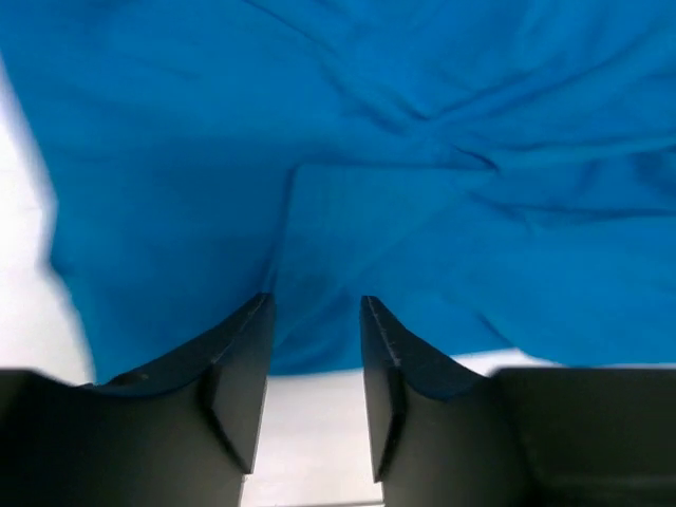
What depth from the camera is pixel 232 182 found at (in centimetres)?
18.1

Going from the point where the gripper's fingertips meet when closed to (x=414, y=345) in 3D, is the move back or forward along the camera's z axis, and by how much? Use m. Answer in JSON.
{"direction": "back", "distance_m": 0.053}

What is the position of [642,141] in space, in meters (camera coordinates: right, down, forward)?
(0.150, -0.056, 0.196)

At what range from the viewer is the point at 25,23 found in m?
0.143

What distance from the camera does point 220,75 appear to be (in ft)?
0.532

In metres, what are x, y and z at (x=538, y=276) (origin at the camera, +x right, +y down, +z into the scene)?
(0.113, 0.010, 0.224)

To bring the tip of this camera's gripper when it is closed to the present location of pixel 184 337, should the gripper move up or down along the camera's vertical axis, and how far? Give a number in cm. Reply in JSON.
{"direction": "down", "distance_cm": 2.4}

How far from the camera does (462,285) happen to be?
220 millimetres

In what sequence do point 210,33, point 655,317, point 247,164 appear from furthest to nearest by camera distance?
point 655,317
point 247,164
point 210,33

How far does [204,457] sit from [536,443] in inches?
2.38

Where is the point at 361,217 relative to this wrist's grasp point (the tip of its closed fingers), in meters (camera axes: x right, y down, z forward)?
(0.020, -0.035, 0.043)

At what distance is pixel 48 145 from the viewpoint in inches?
6.36

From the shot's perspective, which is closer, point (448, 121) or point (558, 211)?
point (448, 121)

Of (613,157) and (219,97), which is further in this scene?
(613,157)

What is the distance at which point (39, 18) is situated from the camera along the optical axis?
0.470ft

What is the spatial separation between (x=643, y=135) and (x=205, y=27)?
20.3cm

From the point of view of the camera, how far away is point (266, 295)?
0.471ft

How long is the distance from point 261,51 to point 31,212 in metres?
0.121

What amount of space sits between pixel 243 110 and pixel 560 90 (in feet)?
0.454

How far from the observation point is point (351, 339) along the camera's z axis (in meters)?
0.227

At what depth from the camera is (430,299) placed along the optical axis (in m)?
0.222

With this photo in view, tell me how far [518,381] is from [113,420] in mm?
43

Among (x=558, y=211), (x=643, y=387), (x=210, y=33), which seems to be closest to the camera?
(x=643, y=387)

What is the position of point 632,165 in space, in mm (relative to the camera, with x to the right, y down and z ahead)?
(149, -46, 203)

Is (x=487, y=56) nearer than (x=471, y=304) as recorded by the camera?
Yes

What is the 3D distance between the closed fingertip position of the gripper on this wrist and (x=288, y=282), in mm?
54

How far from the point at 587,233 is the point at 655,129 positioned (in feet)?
0.185
